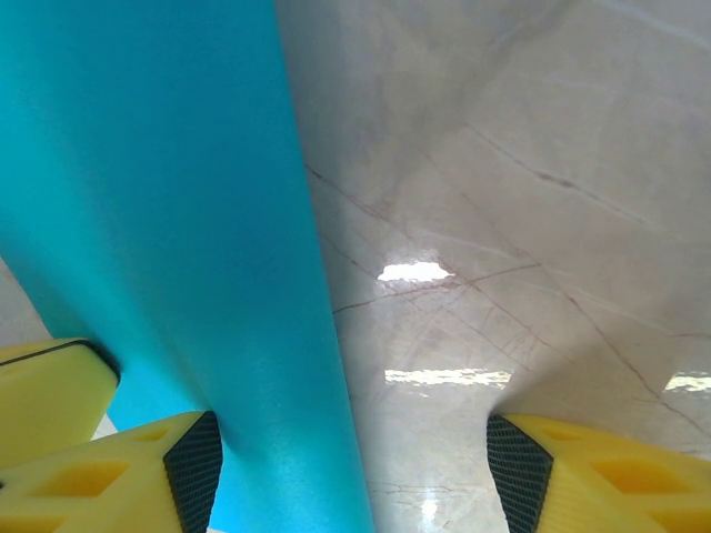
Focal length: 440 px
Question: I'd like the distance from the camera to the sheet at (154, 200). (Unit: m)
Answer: About 0.07m from the camera.

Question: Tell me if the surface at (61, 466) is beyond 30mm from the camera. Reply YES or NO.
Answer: YES.

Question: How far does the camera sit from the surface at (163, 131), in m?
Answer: Somewhere near 0.07m.

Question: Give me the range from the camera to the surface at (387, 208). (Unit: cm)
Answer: Around 7cm.

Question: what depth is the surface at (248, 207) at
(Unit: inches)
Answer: It's about 3in away.

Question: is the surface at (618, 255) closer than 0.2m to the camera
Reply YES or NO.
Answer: YES.

